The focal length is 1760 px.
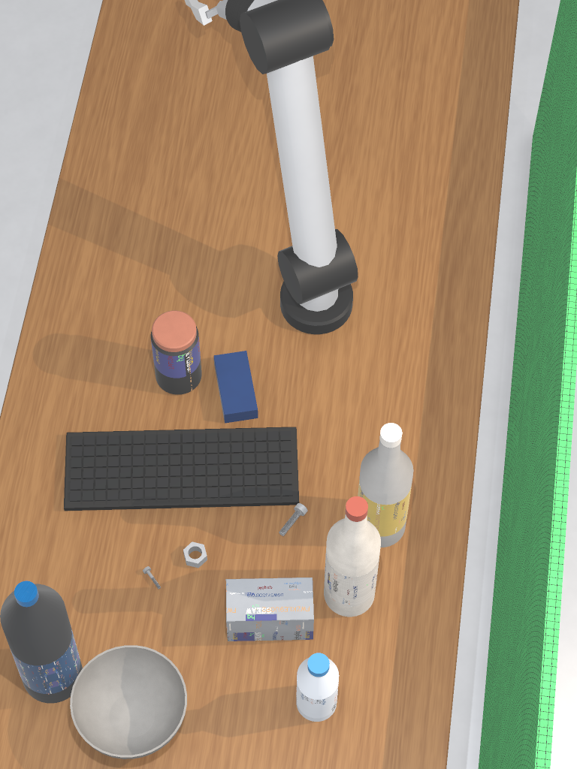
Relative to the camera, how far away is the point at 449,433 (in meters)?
2.758

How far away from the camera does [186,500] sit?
2684 millimetres

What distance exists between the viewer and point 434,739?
2.517 meters

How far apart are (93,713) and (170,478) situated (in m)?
0.384

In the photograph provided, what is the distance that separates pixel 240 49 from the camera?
3134mm

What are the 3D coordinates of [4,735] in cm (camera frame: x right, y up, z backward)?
(-40.6, -50.1, -251.7)

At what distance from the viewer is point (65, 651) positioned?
241.5 centimetres

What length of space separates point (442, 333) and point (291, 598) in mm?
557

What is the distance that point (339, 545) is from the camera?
7.983 ft

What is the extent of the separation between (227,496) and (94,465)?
212 millimetres

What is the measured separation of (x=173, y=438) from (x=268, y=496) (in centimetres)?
17.6

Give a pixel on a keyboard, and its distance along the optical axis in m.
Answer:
(181, 468), 2.711 m

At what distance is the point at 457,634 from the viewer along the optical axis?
102.17 inches

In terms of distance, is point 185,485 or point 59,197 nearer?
point 185,485

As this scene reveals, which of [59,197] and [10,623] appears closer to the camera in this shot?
[10,623]

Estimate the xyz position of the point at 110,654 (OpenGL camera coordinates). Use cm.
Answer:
(-25.4, -38.5, -251.4)

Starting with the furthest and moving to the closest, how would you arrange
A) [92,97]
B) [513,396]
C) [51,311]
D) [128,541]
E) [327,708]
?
[513,396]
[92,97]
[51,311]
[128,541]
[327,708]

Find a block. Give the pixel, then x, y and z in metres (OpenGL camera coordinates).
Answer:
(235,387), at (-0.083, -0.004, -2.764)

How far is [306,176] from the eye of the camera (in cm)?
259.6
